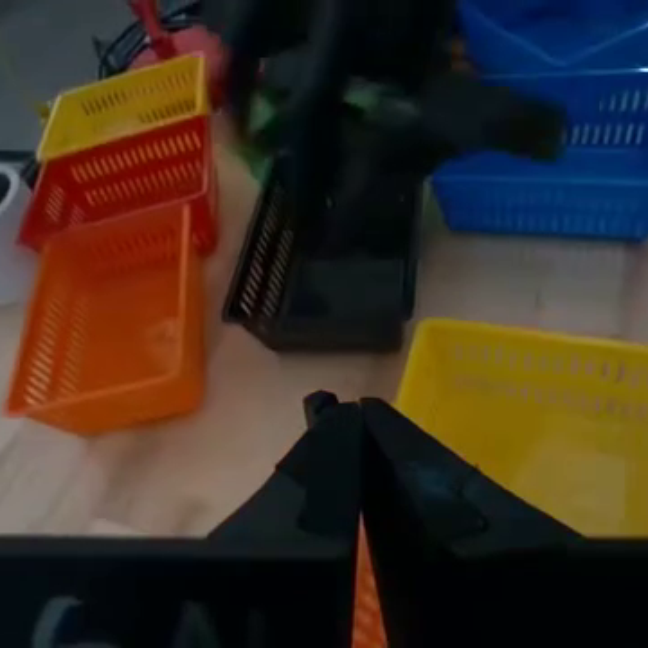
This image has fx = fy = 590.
If the yellow basket located at (621, 431) stays perfectly still, does the gripper have to move to the right to line up with it? Write 1 for yes and 0 for no. Answer: 1
In the photo, is the orange basket located at (110, 360) further right or further left than the blue basket located at (598, 195)? Answer: left
Which is it in the photo: is the yellow basket located at (621, 431) up or down from the blue basket located at (598, 195)? Answer: down
